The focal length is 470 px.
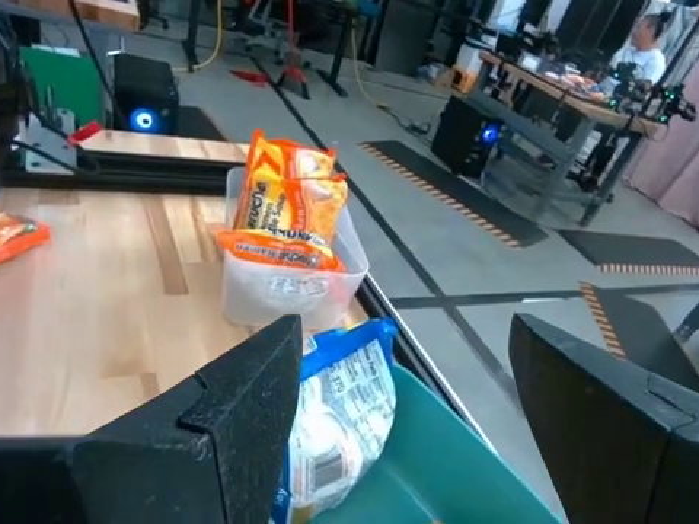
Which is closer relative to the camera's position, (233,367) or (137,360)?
(233,367)

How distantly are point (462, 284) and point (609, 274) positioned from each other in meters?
1.19

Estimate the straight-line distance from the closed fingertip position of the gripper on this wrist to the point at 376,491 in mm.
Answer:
298

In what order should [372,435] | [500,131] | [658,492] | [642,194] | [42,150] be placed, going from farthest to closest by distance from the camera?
[642,194] > [500,131] > [42,150] > [372,435] > [658,492]

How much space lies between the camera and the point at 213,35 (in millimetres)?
4149

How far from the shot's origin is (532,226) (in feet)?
10.10

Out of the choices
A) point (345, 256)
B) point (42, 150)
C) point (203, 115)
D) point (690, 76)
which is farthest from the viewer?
point (690, 76)

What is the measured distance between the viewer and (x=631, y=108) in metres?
2.91

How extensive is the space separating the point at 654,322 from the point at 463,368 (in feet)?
4.62

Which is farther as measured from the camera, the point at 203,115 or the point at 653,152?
the point at 653,152

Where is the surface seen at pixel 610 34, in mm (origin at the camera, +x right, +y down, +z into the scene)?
(1808, -1576, 3151)

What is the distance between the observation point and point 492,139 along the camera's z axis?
3.44 m

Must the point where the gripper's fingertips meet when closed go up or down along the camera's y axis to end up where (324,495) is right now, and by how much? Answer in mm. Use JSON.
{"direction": "down", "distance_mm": 130}

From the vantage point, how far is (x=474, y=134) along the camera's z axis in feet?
11.16

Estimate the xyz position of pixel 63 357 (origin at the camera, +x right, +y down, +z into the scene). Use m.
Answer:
(-0.226, 0.076, 0.385)

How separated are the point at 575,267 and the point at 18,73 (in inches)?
111.28

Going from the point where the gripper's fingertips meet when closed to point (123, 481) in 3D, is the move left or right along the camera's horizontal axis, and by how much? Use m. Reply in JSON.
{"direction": "left", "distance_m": 0.036}

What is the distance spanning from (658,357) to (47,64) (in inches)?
108.99

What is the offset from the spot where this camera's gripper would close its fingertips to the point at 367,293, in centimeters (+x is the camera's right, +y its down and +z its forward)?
(0.6, 1.8, 43.8)

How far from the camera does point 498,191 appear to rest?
3.46m

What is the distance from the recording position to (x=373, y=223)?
2.50 metres

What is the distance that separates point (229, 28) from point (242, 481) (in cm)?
457.2

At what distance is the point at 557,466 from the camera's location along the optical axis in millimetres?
85

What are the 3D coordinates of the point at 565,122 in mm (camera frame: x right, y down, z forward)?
(1534, -986, 3267)

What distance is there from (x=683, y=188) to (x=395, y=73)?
320.0cm

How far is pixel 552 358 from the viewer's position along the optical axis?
0.08m

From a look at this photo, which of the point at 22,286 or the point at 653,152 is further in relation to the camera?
the point at 653,152
